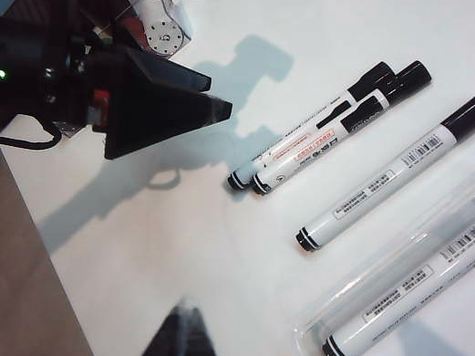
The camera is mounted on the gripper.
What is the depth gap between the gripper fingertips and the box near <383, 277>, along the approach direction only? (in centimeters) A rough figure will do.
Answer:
11 centimeters.
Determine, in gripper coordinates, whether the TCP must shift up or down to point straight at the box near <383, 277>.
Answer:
Down.
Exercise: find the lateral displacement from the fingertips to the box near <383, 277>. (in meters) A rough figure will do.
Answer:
Right: 0.10 meters.
